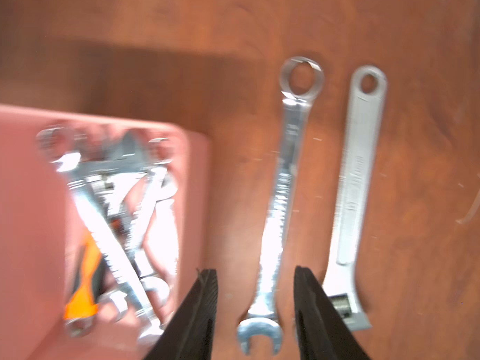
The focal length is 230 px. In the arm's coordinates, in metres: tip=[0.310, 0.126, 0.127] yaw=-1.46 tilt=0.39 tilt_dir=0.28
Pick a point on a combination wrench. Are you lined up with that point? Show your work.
Combination wrench: pixel (283, 177)
Where the gripper would land: (271, 202)
Offset right in the picture ≈ 0.010 m
Offset up in the picture ≈ 0.022 m
Picture right, in the arm's axes = (cos(yaw), sin(yaw)) = (cos(-1.46), sin(-1.46)) = (0.111, -0.994)
Picture up, in the arm's axes = (-sin(yaw), cos(yaw)) = (0.994, 0.111)
Move = offset right × picture right + offset up × picture up = 0.010 × (0.111, -0.994) + 0.022 × (0.994, 0.111) = (0.023, -0.007) m
Goal = tip + move = (0.310, 0.126) + (0.023, -0.007) = (0.333, 0.119) m
Length of the move = √(0.023² + (-0.007)²) = 0.024 m
Lined up (within 0.02 m)? 0.024 ≥ 0.02, so no
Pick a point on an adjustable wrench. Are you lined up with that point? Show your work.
Adjustable wrench: pixel (353, 177)
Where the gripper would land: (271, 202)
Offset right in the picture ≈ 0.069 m
Offset up in the picture ≈ 0.024 m
Picture right, in the arm's axes = (cos(yaw), sin(yaw)) = (cos(-1.46), sin(-1.46)) = (0.111, -0.994)
Picture up, in the arm's axes = (-sin(yaw), cos(yaw)) = (0.994, 0.111)
Move = offset right × picture right + offset up × picture up = 0.069 × (0.111, -0.994) + 0.024 × (0.994, 0.111) = (0.032, -0.066) m
Goal = tip + move = (0.310, 0.126) + (0.032, -0.066) = (0.342, 0.060) m
Length of the move = √(0.032² + (-0.066)²) = 0.073 m
Lined up (within 0.02 m)? 0.073 ≥ 0.02, so no
